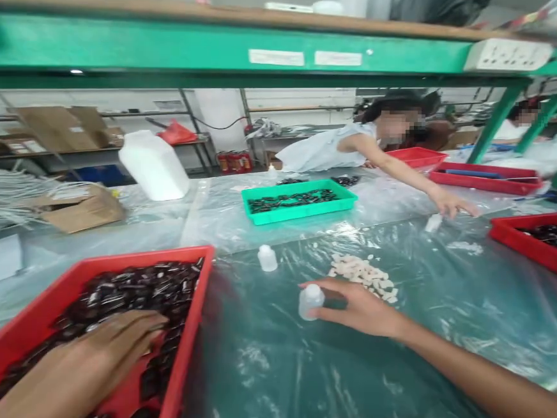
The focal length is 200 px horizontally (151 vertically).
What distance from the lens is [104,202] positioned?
0.732m

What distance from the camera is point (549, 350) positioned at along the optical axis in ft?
0.721

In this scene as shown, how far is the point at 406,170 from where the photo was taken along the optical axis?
0.617m

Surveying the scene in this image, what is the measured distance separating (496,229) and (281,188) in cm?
71.8

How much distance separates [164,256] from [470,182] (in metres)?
1.130

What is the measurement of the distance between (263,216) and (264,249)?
0.218m

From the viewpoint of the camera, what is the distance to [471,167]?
2.780 ft

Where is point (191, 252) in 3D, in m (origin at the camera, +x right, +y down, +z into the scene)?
(-0.186, 0.127, 0.468)

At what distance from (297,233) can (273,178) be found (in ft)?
1.753

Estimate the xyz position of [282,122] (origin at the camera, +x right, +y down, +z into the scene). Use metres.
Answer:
(0.071, -1.489, 2.678)

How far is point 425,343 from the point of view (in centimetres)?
20.8

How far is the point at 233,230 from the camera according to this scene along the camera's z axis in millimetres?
627

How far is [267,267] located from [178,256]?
196 mm

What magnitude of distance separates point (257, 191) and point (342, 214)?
15.67 inches

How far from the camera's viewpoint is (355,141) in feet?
2.618

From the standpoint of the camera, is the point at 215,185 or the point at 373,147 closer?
the point at 373,147

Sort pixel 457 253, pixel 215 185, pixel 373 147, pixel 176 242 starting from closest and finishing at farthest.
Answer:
pixel 457 253
pixel 176 242
pixel 373 147
pixel 215 185

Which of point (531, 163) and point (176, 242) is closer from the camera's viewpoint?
point (176, 242)

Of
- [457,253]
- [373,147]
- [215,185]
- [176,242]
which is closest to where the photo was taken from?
[457,253]

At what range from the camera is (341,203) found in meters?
0.646

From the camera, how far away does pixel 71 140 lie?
7.034 ft

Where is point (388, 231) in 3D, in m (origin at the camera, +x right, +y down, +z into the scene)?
(0.320, 0.086, 0.534)
